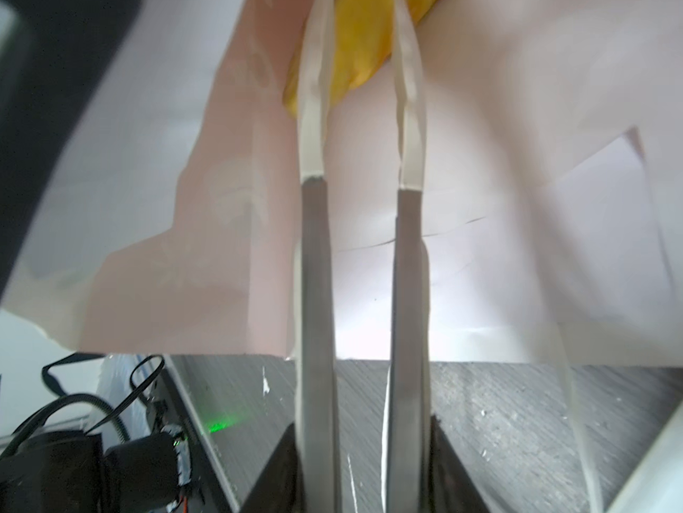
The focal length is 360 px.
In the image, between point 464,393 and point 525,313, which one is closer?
point 525,313

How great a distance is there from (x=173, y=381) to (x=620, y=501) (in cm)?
41.8

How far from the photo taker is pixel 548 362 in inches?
5.72

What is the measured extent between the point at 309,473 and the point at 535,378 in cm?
11.8

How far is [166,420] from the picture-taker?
1.305 feet

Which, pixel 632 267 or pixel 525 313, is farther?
pixel 525 313

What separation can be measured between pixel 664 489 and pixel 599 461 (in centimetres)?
1.9

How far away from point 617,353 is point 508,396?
0.158 ft

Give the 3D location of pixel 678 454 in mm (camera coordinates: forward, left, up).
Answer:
(113, -112, -61)

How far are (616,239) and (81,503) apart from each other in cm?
39.2

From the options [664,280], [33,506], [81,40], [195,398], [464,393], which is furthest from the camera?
[195,398]

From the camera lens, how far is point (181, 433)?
37.4 centimetres

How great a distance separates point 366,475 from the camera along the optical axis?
217 mm

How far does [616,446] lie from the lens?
0.421 ft

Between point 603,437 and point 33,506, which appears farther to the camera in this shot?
point 33,506

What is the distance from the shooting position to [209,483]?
1.115 feet

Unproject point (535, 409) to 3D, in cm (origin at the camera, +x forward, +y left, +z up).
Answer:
(14.9, -8.3, -6.1)

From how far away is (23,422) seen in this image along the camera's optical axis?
599 mm

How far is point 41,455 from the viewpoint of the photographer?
29.4 cm

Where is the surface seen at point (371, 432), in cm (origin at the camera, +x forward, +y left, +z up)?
(21.5, -1.9, -9.7)

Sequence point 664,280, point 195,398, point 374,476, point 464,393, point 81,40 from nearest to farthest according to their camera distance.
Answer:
point 81,40 → point 664,280 → point 464,393 → point 374,476 → point 195,398

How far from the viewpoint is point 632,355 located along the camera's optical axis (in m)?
0.124

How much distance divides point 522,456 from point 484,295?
6.6 cm
